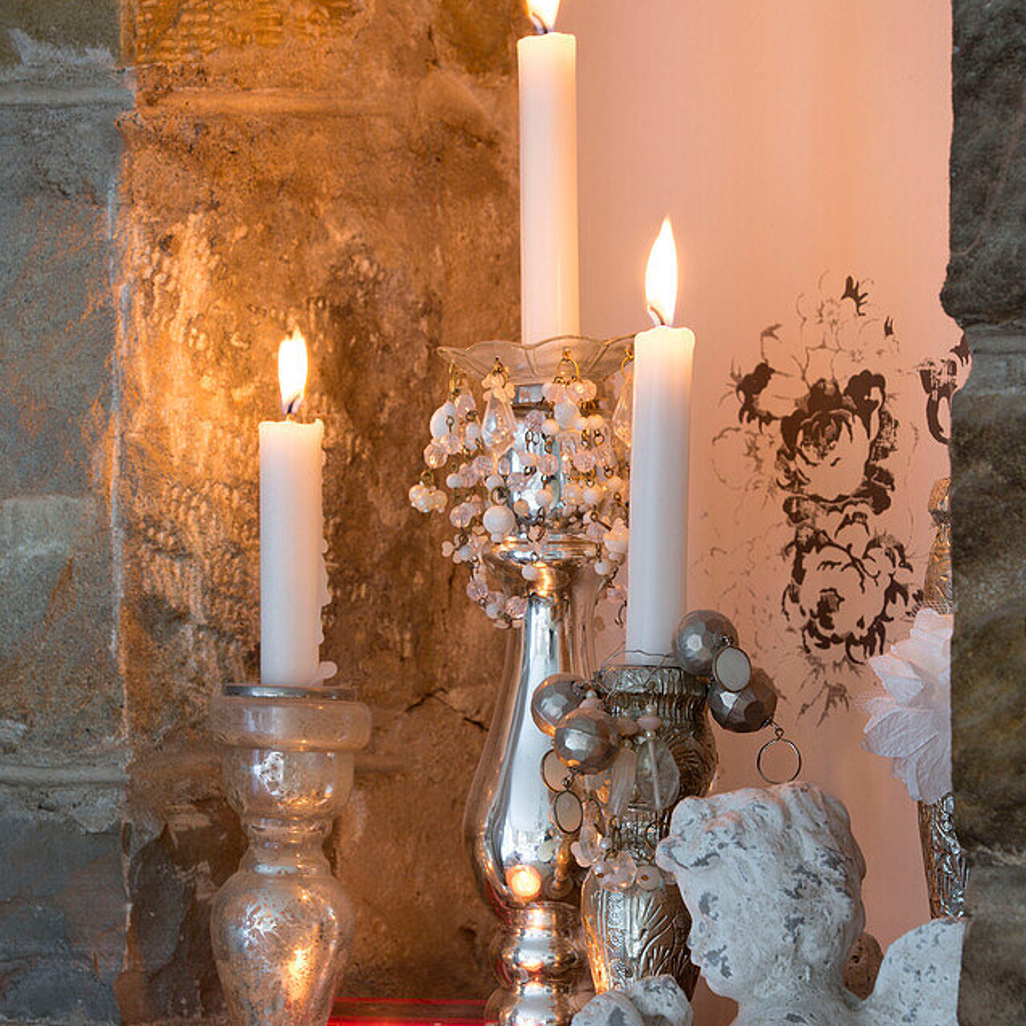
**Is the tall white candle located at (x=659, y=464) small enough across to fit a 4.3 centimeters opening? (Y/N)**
Y

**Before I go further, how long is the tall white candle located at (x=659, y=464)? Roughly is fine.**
Around 16 centimeters

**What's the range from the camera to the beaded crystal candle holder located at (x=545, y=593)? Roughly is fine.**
Around 126 centimeters

